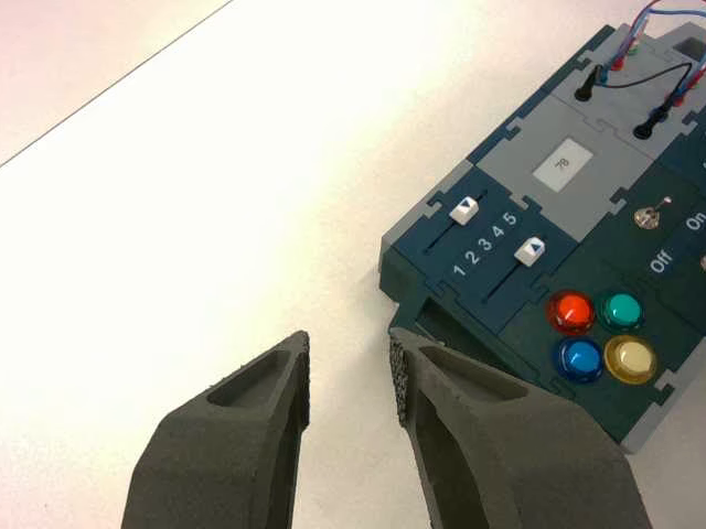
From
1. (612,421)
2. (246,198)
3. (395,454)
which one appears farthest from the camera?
(246,198)

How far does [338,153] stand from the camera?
1.639 feet

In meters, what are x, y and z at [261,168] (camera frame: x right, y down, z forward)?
(-0.096, -0.101, 0.494)

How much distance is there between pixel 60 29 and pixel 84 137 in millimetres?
177

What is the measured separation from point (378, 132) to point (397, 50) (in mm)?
115

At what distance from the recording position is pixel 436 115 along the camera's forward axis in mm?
515

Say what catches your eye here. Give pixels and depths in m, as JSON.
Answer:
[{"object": "box", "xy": [614, 165], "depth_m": 0.390}]

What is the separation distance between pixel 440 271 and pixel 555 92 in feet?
0.638

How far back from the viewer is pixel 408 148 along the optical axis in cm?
50.0

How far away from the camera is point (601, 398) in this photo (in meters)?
0.326

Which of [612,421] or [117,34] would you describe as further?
[117,34]

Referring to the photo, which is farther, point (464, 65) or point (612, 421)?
point (464, 65)

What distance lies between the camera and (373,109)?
518 millimetres

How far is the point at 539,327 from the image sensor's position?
0.343 metres

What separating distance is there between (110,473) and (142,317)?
0.448 ft

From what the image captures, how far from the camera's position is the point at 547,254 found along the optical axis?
1.190ft

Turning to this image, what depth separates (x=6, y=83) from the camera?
54.1 cm

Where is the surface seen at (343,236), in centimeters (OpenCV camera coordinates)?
(-1.0, -2.7, 46.5)
